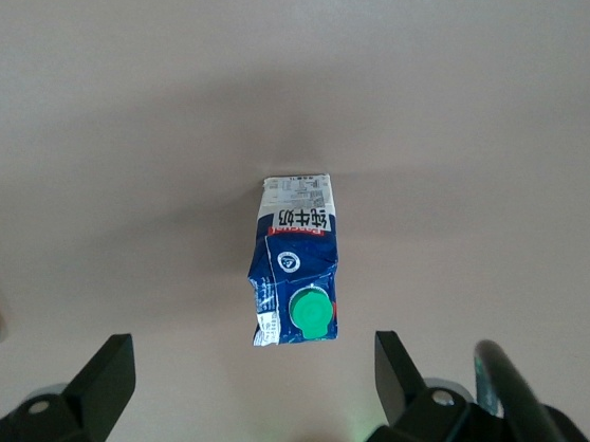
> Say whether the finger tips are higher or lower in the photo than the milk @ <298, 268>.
In the photo, the finger tips appear lower than the milk @ <298, 268>.
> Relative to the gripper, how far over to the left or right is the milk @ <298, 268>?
The side-to-side move that centers the gripper on the milk @ <298, 268> is 2.5cm right.
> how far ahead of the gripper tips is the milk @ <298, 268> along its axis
Only counting the approach direction, the milk @ <298, 268> is forward of the fingertip plane by 14.3cm.
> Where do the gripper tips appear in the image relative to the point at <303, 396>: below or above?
The gripper tips appear above the point at <303, 396> in the image.
